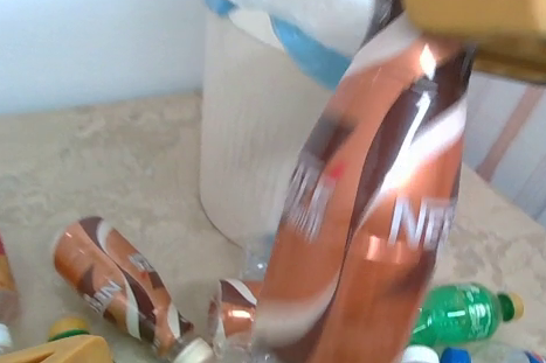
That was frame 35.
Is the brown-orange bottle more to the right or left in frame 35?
Right
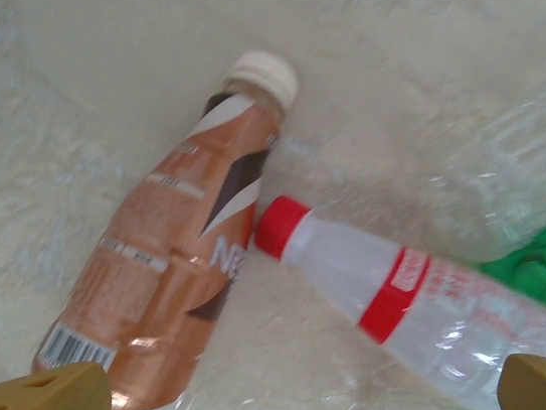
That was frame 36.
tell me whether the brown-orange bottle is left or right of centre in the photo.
Left
